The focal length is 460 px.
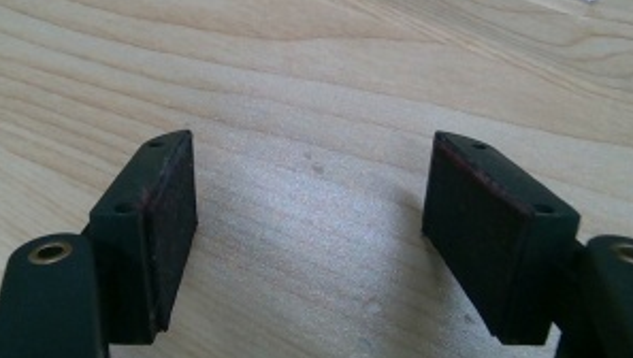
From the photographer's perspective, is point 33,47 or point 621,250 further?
point 33,47

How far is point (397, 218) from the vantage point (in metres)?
0.11

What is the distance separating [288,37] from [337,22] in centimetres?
1.6

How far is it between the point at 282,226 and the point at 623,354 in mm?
69

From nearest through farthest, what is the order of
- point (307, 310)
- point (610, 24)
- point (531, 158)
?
1. point (307, 310)
2. point (531, 158)
3. point (610, 24)

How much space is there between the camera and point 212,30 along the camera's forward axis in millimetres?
133

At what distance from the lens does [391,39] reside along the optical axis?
0.449 ft

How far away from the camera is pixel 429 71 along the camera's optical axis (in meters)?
0.13

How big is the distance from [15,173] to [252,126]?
0.06m

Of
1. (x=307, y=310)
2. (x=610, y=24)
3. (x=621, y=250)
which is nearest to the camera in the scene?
(x=621, y=250)

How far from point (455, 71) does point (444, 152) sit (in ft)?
0.17

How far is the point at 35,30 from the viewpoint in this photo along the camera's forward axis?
129 mm

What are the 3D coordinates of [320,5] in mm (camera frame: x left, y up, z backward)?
(-1, 54, -141)

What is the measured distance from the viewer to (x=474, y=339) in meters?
0.10

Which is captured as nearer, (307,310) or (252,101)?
(307,310)

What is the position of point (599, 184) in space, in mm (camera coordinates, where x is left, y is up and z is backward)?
(-70, -1, -122)

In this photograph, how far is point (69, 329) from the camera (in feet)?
0.16

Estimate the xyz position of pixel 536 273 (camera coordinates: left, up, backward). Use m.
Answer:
(-0.033, -0.014, -0.074)

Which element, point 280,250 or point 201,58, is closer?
point 280,250

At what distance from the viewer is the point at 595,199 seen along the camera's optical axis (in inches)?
4.74

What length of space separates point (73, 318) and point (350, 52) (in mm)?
105

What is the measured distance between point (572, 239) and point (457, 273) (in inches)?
0.99

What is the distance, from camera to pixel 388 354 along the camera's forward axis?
0.328ft
